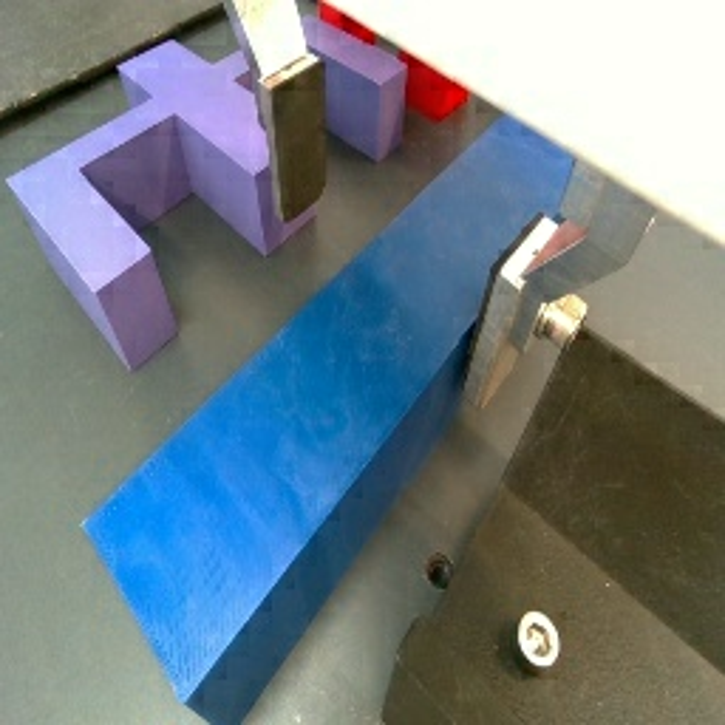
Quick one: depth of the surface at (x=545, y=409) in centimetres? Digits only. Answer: 12.3
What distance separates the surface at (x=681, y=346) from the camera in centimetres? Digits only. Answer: 16.4
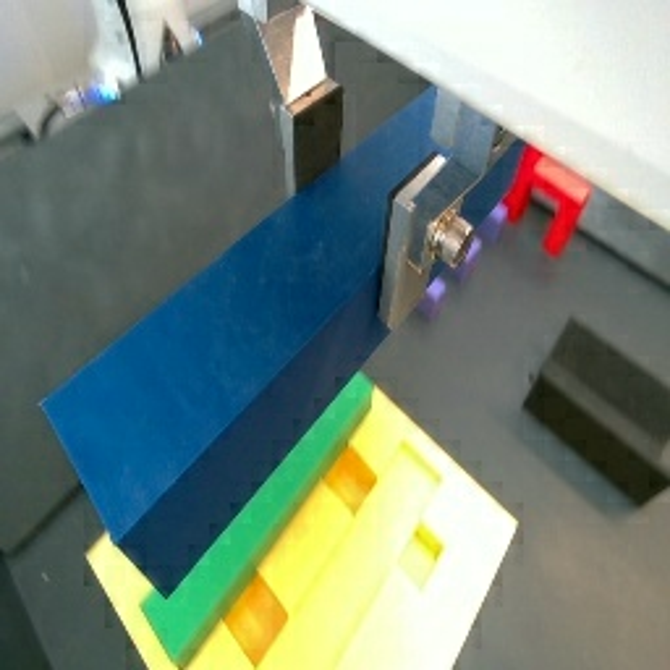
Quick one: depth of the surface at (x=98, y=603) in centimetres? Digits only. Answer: 33.3
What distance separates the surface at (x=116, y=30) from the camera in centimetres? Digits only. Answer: 49.0
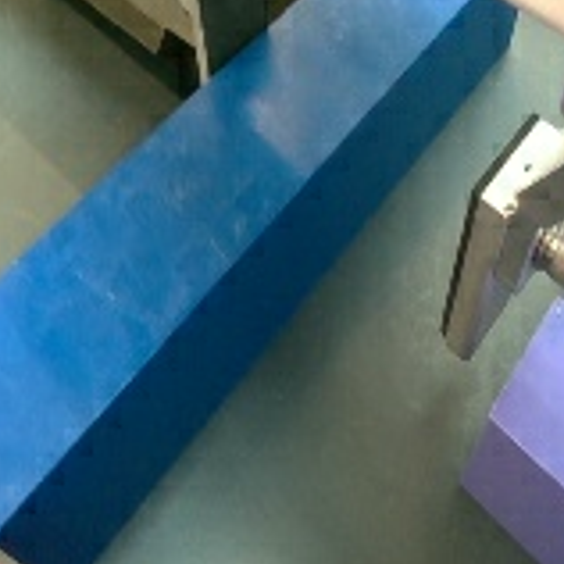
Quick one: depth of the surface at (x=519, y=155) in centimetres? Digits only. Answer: 11.3
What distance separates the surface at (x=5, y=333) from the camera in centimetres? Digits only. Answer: 11.8
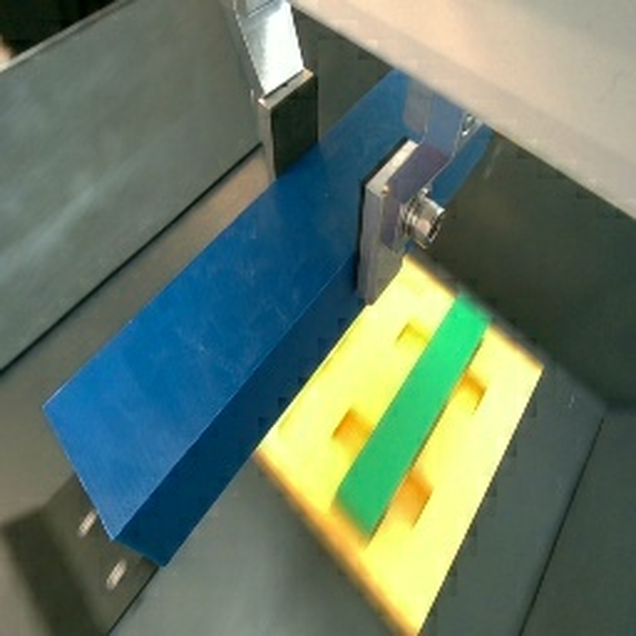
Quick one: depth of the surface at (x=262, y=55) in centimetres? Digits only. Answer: 13.4
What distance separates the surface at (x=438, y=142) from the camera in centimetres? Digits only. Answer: 11.8
